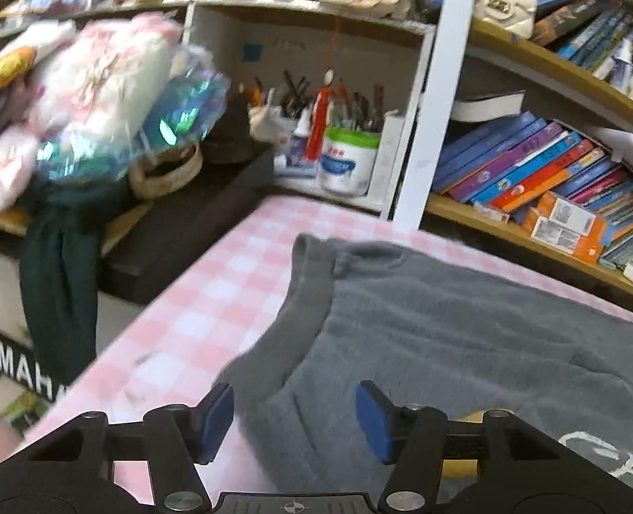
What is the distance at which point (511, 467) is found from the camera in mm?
61

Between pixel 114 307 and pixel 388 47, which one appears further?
pixel 388 47

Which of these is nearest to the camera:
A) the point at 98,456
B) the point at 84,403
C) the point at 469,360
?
the point at 98,456

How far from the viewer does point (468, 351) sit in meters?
0.258

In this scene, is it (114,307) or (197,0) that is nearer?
(114,307)

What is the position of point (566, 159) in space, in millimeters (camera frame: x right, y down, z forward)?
(423, -177, 527)

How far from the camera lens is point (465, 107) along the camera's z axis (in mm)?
498

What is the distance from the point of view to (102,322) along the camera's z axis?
0.309 m

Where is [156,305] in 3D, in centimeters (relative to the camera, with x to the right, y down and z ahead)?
(-12.2, 3.5, 27.1)

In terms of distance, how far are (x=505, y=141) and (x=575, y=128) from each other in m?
0.172

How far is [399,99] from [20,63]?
66.6cm

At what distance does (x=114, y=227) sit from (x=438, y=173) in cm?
48.4

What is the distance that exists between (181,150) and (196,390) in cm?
29.2

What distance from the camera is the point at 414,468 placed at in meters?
0.066

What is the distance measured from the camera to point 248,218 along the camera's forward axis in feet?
1.489

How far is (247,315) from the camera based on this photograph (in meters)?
0.283

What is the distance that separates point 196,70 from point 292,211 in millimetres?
223

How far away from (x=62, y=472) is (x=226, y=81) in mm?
425

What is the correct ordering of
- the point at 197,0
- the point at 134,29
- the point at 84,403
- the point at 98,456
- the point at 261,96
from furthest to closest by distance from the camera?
the point at 261,96
the point at 197,0
the point at 134,29
the point at 84,403
the point at 98,456

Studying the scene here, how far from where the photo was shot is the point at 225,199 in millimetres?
419

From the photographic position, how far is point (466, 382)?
0.764 ft

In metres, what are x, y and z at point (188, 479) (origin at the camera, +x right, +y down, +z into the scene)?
(-0.024, 0.042, 0.060)
